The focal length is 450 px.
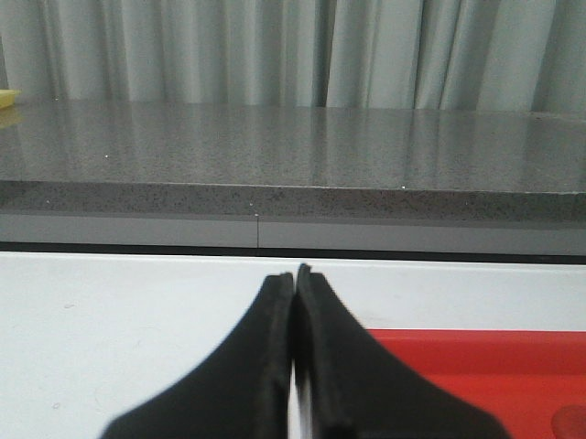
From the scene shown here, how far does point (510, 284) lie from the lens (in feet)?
1.714

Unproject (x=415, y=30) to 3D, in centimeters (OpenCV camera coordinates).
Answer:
(28.6, -39.7, 106.3)

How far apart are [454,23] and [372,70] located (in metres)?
0.215

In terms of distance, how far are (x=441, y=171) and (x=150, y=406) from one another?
593 mm

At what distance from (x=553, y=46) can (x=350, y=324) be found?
1268mm

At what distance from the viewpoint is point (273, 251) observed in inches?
23.25

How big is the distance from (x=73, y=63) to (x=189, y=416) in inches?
48.30

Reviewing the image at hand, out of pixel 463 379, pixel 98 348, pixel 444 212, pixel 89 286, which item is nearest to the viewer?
pixel 463 379

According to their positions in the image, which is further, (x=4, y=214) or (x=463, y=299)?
(x=4, y=214)

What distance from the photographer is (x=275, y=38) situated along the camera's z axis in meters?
1.115

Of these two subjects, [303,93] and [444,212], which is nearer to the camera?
[444,212]

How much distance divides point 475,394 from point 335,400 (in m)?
0.353

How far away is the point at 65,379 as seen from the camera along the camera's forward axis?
375 millimetres

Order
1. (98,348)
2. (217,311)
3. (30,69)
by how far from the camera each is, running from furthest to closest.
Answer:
(30,69) > (217,311) > (98,348)

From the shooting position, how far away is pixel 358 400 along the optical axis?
64 mm

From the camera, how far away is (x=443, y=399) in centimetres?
6.5

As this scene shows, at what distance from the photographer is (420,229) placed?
0.573 meters

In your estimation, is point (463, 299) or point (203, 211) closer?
point (463, 299)

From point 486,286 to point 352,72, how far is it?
74.5cm

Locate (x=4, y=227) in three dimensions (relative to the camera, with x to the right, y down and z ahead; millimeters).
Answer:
(-368, 36, 575)

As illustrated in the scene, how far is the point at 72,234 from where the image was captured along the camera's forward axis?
0.580m

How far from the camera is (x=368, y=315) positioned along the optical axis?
46.6cm

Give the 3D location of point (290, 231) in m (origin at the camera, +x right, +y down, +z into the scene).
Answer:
(-0.004, 0.042, 0.578)
